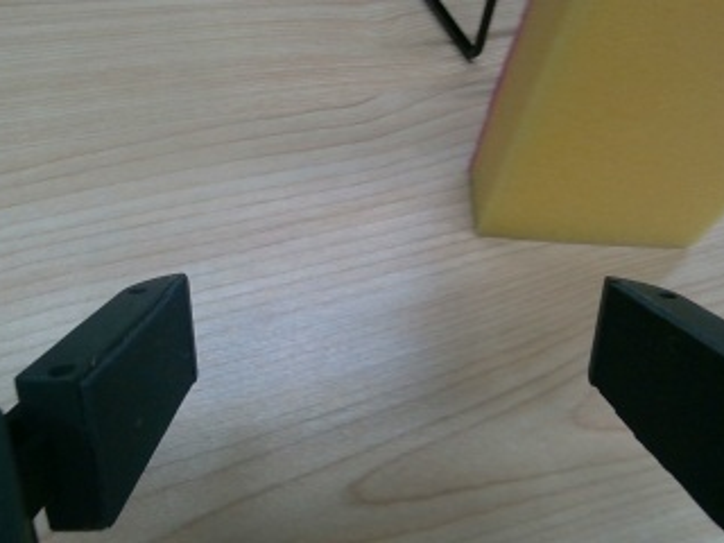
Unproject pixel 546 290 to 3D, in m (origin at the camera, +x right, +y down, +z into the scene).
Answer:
(0.054, 0.006, 0.147)

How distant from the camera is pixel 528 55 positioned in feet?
0.377

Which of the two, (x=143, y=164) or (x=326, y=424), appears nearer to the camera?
(x=326, y=424)

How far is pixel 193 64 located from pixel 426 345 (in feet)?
0.465

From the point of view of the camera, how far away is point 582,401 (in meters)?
0.129

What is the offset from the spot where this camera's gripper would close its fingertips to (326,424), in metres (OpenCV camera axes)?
(-0.015, 0.030, 0.006)

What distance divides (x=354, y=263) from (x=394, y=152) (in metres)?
0.049

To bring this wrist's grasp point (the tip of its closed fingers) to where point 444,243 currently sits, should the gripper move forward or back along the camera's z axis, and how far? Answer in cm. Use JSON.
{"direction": "forward", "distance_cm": 3.9}

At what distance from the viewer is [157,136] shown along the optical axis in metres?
0.166

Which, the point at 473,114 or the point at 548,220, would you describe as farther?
the point at 473,114

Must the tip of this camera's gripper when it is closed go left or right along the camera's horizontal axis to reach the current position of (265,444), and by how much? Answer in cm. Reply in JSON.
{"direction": "left", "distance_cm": 2.9}

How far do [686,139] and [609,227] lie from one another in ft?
0.112

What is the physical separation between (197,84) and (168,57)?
0.021 metres

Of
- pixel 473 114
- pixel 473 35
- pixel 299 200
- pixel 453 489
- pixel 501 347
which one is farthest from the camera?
pixel 473 35

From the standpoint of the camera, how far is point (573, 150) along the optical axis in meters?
0.125

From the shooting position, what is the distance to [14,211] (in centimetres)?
14.4

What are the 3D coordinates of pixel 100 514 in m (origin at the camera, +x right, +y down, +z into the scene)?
(-0.034, 0.032, 0.063)

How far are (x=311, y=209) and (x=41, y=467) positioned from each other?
0.353ft

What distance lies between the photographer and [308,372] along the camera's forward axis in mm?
126

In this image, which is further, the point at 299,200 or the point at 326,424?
the point at 299,200

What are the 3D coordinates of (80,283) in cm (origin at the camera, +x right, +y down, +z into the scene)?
(-7.9, 0.3, 13.4)

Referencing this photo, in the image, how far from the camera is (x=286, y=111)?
7.03 inches

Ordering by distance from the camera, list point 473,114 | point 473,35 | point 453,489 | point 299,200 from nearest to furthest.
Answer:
point 453,489, point 299,200, point 473,114, point 473,35

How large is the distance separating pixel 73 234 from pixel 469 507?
0.131m

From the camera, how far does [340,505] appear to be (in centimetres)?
11.0

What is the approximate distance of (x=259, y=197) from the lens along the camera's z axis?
156 millimetres

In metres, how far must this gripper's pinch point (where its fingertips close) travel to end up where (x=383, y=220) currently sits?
0.048
